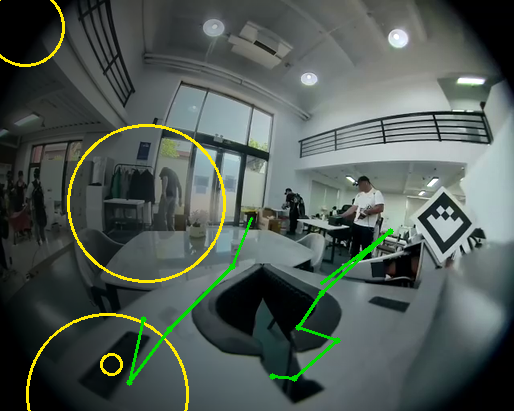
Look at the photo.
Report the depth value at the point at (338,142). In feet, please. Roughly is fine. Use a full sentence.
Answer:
Seen from the camera, the point at (338,142) lies at a depth of 11 feet.
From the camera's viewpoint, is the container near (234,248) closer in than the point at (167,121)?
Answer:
yes
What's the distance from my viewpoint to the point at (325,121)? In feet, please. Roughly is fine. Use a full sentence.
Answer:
The z-distance from the camera to the point at (325,121) is 12 feet.
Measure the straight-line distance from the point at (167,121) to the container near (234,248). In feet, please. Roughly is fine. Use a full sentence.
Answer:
Measured in 3D, the distance from the point at (167,121) to the container near (234,248) is 13 feet.
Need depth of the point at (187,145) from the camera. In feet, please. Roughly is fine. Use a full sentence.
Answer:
The range from the camera to the point at (187,145) is 10 feet.
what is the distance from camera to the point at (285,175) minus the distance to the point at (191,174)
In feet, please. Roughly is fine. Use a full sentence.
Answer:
Along the optical axis, the point at (285,175) is offset behind the point at (191,174) by 5 feet.
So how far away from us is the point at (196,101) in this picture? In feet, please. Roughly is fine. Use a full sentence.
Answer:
The z-distance from the camera to the point at (196,101) is 9 feet.
